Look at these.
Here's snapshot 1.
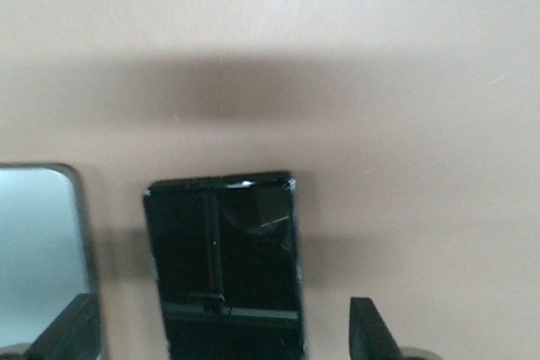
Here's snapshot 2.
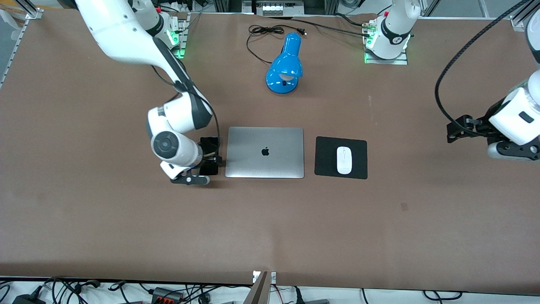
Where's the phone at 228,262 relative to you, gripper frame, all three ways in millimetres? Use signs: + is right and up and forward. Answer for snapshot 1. [-2, 7, 30]
